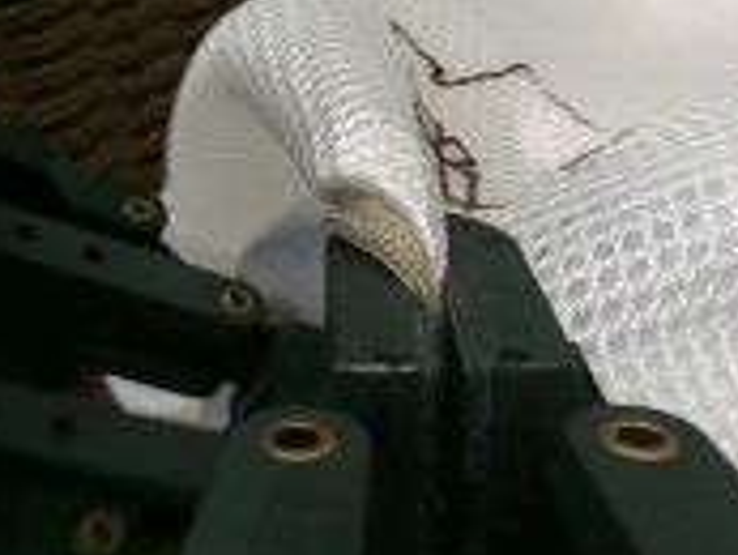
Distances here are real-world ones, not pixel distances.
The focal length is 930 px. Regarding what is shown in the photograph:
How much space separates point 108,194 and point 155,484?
0.171 feet

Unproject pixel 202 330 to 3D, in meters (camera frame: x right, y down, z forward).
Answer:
(-0.024, 0.008, 0.136)

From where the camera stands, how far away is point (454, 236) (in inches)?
5.02

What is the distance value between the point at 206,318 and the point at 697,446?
7.1 cm

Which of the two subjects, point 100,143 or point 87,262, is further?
point 100,143

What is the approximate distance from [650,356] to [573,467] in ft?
0.19

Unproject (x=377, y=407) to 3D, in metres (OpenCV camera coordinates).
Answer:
(0.001, 0.014, 0.100)

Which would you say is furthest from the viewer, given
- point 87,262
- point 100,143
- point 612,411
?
point 100,143

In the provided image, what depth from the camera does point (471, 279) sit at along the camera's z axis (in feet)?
0.38

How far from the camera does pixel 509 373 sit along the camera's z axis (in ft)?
0.32

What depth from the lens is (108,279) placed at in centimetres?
11.8

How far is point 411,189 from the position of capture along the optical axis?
122 mm

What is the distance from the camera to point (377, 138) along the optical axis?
12.6cm

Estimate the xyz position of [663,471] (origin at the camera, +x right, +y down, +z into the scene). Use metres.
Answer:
(0.026, 0.017, 0.083)

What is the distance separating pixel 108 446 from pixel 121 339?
3.9 centimetres

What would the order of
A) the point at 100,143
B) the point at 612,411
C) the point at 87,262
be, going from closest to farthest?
the point at 612,411 → the point at 87,262 → the point at 100,143

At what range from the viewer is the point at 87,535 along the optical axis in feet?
0.31

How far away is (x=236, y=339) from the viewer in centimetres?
14.1

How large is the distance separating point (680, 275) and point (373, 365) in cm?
6.3

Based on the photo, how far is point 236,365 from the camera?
0.14 metres

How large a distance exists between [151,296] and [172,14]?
0.564ft
